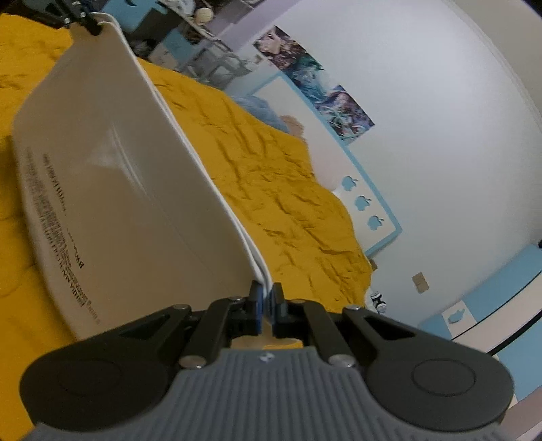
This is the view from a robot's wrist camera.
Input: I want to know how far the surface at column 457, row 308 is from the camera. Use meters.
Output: 1.51 metres
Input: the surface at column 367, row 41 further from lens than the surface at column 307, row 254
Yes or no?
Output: Yes
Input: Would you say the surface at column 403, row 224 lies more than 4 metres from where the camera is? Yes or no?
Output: No
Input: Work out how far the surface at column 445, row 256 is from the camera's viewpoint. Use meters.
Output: 1.60 metres
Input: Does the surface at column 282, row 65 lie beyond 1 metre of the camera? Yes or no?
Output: Yes
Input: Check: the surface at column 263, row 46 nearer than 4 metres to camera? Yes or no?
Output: Yes
